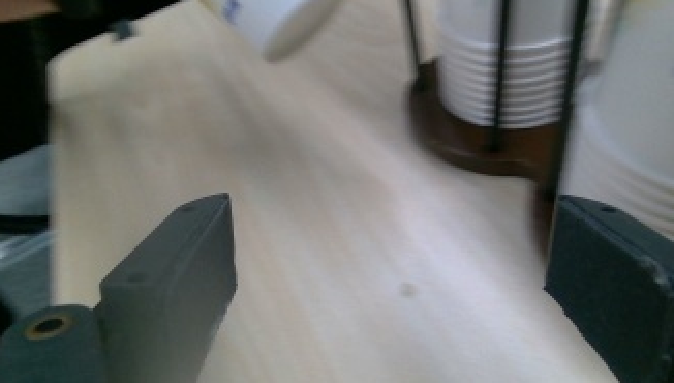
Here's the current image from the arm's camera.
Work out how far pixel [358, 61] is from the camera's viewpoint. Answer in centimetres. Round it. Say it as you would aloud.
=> Thirty-one centimetres
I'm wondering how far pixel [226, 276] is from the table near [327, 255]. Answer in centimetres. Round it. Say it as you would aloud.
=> Twelve centimetres
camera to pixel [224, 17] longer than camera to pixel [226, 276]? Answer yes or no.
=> Yes
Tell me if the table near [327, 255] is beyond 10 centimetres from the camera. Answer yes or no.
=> Yes
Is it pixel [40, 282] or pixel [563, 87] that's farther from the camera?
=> Pixel [40, 282]
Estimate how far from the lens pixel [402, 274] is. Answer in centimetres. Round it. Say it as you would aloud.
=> Nineteen centimetres
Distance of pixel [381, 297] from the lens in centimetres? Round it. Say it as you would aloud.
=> Nineteen centimetres
